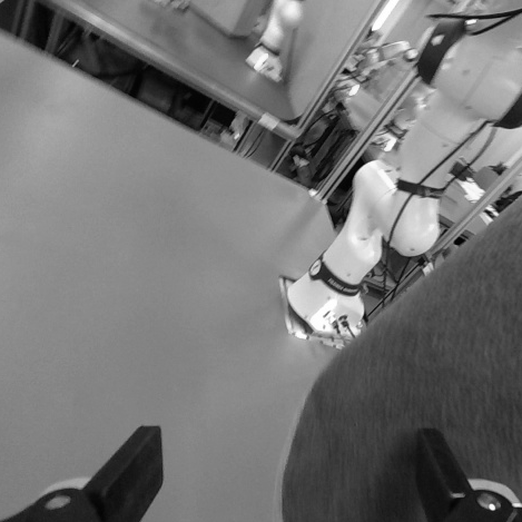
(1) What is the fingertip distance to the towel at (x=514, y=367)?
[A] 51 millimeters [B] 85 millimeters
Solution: B
